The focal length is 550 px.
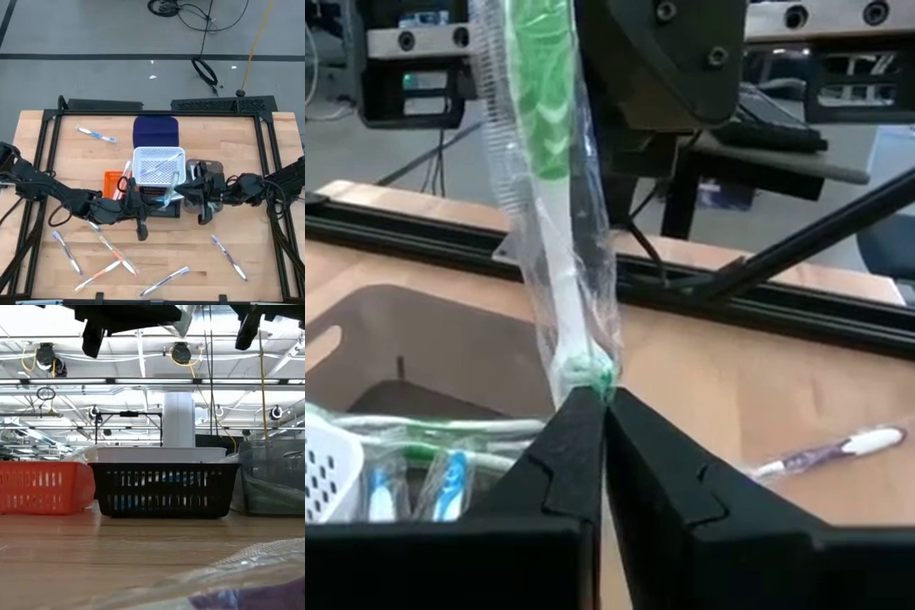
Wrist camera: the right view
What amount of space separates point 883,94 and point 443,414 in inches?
12.83

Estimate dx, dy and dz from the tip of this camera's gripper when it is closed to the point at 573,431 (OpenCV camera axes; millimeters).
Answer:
(-3, -1, -26)

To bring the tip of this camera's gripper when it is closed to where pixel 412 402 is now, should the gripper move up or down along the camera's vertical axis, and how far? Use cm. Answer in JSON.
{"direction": "down", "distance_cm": 5.2}

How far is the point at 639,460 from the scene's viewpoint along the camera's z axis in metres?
0.078

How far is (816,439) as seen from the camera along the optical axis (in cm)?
42.8

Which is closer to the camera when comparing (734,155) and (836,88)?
(836,88)

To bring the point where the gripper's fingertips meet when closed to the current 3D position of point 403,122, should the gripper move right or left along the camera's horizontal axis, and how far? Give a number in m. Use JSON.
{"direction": "left", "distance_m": 0.073}

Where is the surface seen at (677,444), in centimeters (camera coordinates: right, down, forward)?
(0.9, 2.0, 8.0)

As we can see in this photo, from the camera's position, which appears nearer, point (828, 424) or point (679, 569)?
point (679, 569)

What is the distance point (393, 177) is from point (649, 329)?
2.930m

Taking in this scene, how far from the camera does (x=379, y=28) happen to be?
18.1 centimetres

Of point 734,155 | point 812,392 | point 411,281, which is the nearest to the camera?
point 812,392

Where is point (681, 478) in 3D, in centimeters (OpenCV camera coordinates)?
(0.9, 2.2, 7.0)

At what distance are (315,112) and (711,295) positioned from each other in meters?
4.364

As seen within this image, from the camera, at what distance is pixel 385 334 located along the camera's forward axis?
38.8cm

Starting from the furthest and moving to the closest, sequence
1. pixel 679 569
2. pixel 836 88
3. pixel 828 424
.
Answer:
pixel 828 424, pixel 836 88, pixel 679 569

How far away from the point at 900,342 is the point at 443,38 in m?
0.498

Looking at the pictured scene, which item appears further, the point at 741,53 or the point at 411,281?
the point at 411,281

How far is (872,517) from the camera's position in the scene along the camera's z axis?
37.1 cm

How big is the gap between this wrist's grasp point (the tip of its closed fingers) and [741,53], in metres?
0.104

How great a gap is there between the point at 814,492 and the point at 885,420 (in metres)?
0.116

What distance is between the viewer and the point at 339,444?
0.251 m

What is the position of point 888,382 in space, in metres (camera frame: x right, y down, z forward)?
(0.241, 0.068, 0.506)

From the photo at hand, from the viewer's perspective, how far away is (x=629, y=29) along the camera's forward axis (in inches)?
4.82

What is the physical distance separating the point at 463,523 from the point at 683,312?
20.59 inches

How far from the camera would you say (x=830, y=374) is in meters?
0.501

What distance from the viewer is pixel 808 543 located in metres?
0.039
